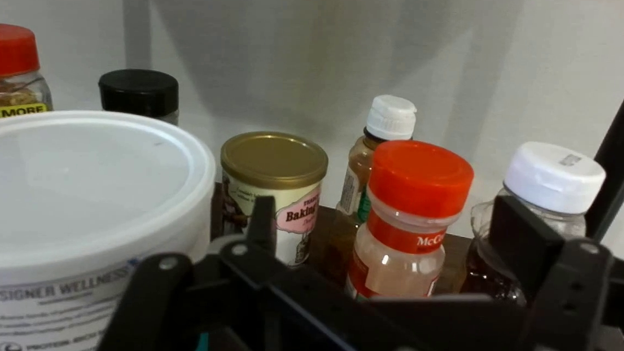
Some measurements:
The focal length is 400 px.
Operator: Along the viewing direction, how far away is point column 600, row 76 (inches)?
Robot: 15.7 in
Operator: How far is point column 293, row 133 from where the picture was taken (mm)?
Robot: 494 mm
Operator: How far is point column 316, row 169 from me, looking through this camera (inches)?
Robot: 9.9 in
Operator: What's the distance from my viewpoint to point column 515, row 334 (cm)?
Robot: 8.6 cm
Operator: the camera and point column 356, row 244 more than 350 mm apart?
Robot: no
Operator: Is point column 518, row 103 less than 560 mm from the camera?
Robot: yes
